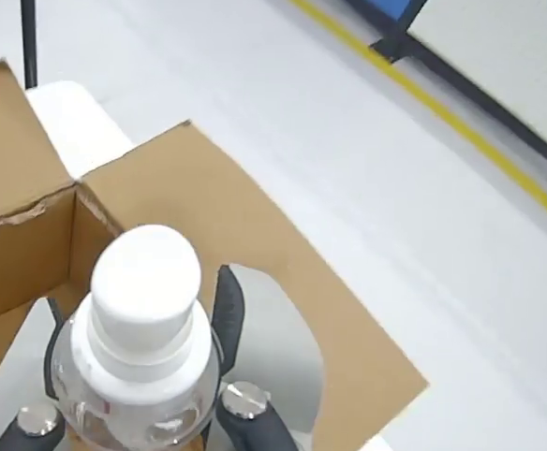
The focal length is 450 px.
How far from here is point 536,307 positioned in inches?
66.65

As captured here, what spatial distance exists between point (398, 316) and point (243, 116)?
84.9cm

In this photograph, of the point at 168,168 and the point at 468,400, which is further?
the point at 468,400

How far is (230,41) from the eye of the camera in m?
1.949

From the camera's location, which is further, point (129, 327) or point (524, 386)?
point (524, 386)

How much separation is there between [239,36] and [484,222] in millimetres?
1187

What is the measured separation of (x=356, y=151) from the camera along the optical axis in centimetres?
182.0

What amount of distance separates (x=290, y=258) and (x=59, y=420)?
0.990ft

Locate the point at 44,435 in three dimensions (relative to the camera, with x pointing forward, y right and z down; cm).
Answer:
(7.4, -4.2, 4.0)

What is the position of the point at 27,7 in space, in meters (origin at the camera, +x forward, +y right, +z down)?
(0.726, -0.408, -0.368)

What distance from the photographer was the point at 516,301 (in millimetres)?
1670

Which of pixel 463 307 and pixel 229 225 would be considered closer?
pixel 229 225

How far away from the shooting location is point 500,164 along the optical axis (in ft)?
6.972

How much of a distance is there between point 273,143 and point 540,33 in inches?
46.52

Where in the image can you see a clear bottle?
(144, 276)

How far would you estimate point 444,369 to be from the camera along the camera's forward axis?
1.378 m

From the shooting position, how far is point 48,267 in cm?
42.2

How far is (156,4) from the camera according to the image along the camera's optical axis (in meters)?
1.928
